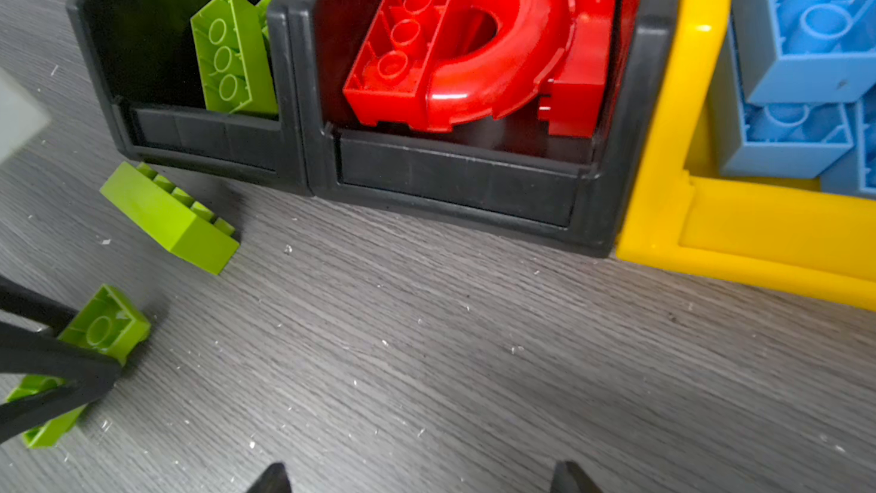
> If the image is turned a quarter turn clockwise, does the red legos at x=465, y=32 end up lower or higher than the blue legos at x=869, y=46?
Higher.
> Want the blue legos at x=869, y=46 farther from the image centre? Push it from which side, right or left?
Left.
> If this photo were rotated 180 degrees, would the yellow container at x=806, y=256 end up left of centre?
Yes.
> Is more or less of the yellow container at x=806, y=256 found on the photo's right half than on its left half?
More.
